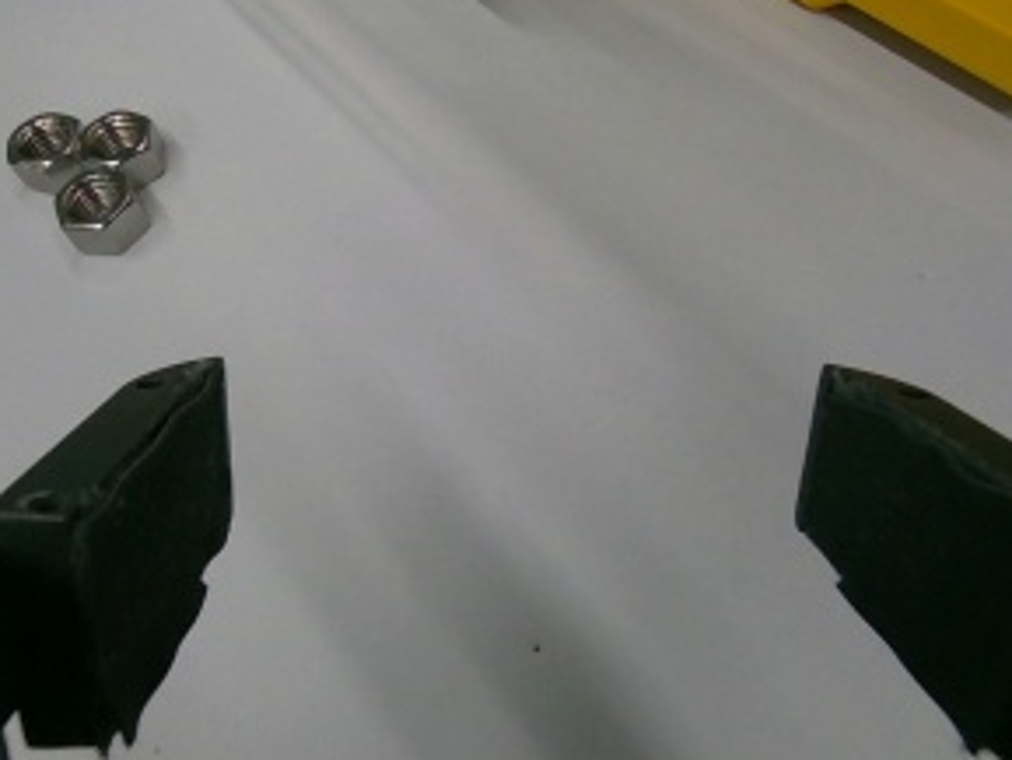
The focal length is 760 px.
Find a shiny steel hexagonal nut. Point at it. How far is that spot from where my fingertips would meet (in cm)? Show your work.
Where the fingertips would meet: at (500, 387), depth: about 11.2 cm
Shiny steel hexagonal nut: at (117, 138), depth: about 22.0 cm
Forward = object depth - fingertip depth = 22.0 - 11.2 = 10.8 cm
Right of the fingertips: about -10.2 cm
Down from the fingertips: about -6.6 cm
Total distance = sqrt(forward^2 + right^2 + down^2) = sqrt(10.8^2 + (-10.2)^2 + (-6.6)^2) = 16.3 cm
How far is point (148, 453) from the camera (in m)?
0.074
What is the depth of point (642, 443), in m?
0.174
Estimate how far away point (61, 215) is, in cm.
20.7
